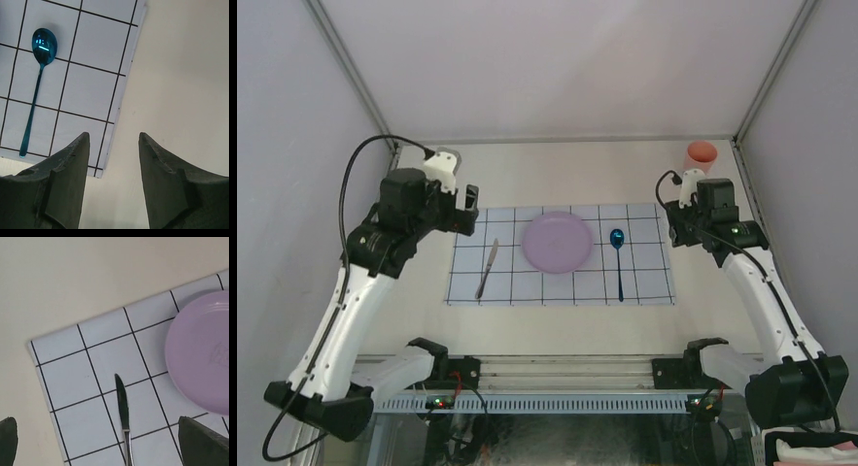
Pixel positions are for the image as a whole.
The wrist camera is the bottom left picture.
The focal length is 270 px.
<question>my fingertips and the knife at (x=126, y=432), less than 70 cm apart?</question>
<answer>Yes.</answer>
